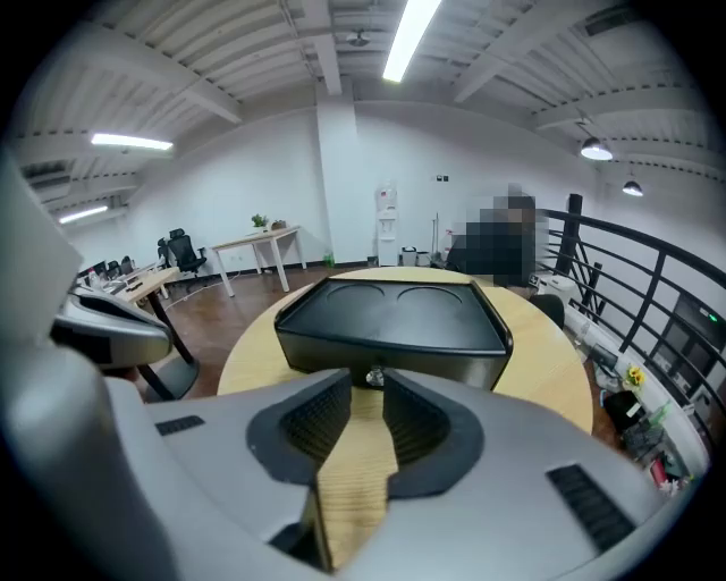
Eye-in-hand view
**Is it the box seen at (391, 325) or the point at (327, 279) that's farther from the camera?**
Of the two, the box seen at (391, 325) and the point at (327, 279), the farther is the point at (327, 279).

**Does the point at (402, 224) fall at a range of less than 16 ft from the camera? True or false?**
true

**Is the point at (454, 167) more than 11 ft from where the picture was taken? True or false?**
false

